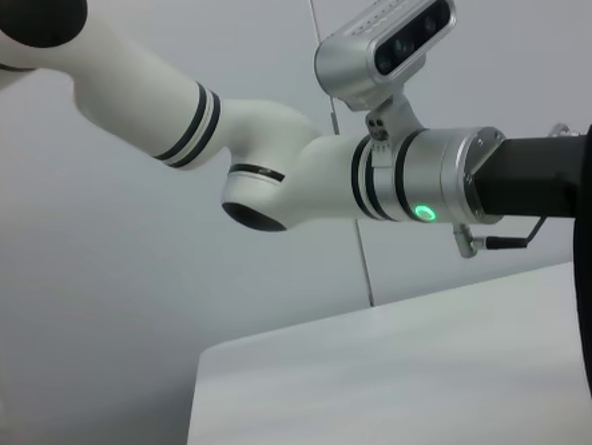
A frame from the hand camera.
How far is the spot at pixel [8, 295] from where the picture was taken? (in millimetres) Number only.
852
Camera distance of the spot at pixel [489, 189]? (in millimetres) Number only.
448
the camera and the spot at pixel [78, 203] more than 530 millimetres apart? (yes/no)
yes
Say the depth of the spot at pixel [189, 187]. (in millimetres) Number only.
836
If you measured straight from the spot at pixel [159, 370] to the spot at pixel [135, 360] with a ruler, what would you get? (in millimetres) Number only.
28
depth of the spot at pixel [159, 370]
(in millimetres) Number only.
876
Distance between the spot at pixel [189, 187] and the spot at pixel [42, 421] please
(in millimetres) Number only.
296
